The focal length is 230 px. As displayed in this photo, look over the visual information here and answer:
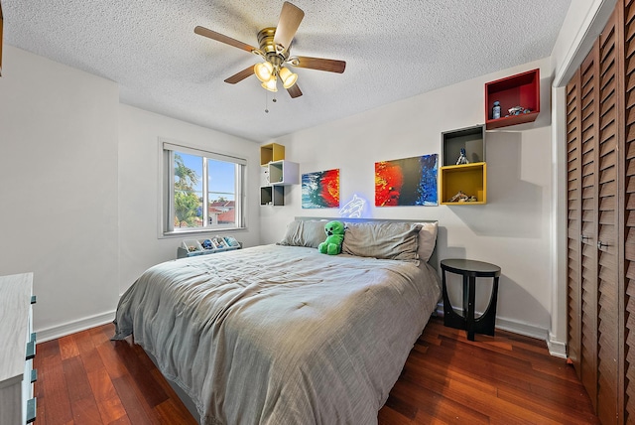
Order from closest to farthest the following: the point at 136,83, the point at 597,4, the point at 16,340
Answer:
1. the point at 16,340
2. the point at 597,4
3. the point at 136,83

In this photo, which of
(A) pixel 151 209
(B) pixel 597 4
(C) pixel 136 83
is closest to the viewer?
(B) pixel 597 4

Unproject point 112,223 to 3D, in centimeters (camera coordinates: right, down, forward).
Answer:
(-209, 12, 233)

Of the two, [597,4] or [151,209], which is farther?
[151,209]

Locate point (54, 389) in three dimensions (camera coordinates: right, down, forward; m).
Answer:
(-1.63, 1.10, 1.41)

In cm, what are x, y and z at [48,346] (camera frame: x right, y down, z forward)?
(-222, 110, 188)

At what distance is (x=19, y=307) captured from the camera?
97cm

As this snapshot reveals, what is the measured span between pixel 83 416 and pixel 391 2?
2968mm

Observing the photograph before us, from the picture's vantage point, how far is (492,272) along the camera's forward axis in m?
1.83

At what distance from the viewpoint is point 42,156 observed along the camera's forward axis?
6.39 ft

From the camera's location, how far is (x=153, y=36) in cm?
168

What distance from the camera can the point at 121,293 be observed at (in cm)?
272

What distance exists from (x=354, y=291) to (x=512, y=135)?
6.75 ft

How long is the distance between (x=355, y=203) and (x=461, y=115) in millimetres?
1446

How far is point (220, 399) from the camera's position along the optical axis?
1.00 metres

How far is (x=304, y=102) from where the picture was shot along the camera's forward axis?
8.81 ft

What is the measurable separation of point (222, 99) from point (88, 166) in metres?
1.45

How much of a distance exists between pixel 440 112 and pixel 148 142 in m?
3.47

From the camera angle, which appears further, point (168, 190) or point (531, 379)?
point (168, 190)

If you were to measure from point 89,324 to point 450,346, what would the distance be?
3.27m

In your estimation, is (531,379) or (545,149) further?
(545,149)

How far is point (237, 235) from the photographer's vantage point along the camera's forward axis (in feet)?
12.8

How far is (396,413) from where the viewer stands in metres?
1.25
